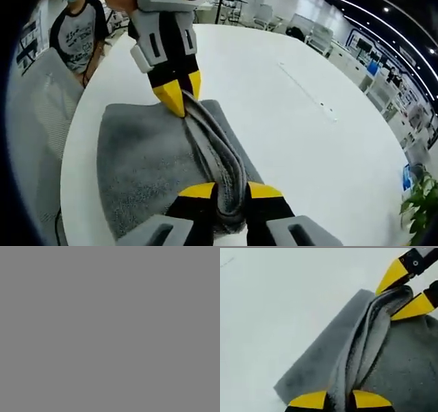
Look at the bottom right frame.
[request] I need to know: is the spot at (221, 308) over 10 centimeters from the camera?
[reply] Yes.
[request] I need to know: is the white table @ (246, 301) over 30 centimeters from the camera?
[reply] No.
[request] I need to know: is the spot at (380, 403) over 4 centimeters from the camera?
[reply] Yes.
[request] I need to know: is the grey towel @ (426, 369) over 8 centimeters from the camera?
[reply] Yes.
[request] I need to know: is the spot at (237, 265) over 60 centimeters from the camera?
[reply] No.
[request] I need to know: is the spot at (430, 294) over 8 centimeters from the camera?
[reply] Yes.
